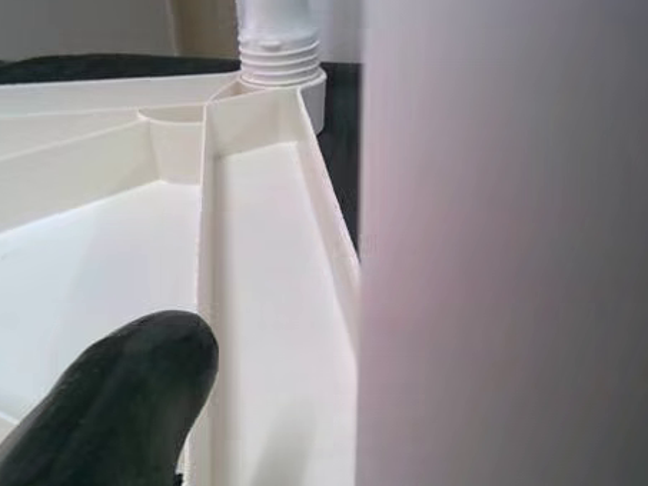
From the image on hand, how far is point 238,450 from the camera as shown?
5.54 inches

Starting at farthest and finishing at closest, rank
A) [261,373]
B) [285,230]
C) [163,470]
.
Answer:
1. [285,230]
2. [261,373]
3. [163,470]

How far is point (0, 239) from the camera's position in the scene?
258 mm

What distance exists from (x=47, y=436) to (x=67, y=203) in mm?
238

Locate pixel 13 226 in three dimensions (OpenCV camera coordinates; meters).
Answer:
(-0.140, -0.007, 0.264)

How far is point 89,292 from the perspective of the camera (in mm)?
223

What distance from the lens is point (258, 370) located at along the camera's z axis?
0.168m

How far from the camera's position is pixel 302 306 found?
19.6 centimetres

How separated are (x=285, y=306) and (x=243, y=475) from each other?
0.232 feet

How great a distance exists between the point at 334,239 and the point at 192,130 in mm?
125

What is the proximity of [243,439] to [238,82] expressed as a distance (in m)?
0.229

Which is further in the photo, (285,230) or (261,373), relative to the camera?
(285,230)

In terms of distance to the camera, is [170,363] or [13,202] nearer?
[170,363]

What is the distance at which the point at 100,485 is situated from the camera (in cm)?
5.9

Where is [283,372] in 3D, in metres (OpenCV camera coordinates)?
(-0.012, 0.038, 0.167)

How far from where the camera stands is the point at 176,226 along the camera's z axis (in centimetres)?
26.6

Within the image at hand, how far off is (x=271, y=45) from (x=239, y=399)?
21.4 cm

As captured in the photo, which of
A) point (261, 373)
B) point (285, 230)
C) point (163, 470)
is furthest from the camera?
point (285, 230)

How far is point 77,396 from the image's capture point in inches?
2.62

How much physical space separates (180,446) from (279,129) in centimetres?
24.7

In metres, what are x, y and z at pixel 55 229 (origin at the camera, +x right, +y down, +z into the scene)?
(-0.122, -0.006, 0.266)

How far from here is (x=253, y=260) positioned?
221 millimetres

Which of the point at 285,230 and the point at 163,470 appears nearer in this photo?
the point at 163,470
